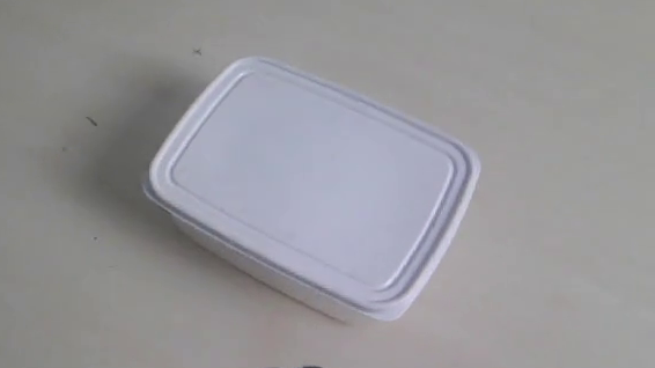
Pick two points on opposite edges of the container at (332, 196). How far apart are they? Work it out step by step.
Actual size ≈ 19.0 cm
Edges: (180, 121), (443, 253)
Size in pixels = √((443 - 180)² + (253 - 121)²) = 294 px
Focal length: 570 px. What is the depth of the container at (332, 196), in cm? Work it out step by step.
Depth = focal length · actual size / size in pixels = 570 · 19.0 / 294 = 36.8 cm
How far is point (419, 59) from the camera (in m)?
0.475
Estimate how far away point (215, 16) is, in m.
0.501
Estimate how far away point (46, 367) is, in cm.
37.9
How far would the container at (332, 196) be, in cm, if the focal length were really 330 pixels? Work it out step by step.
Depth = focal length · actual size / size in pixels = 330 · 19.0 / 294 = 21.3 cm
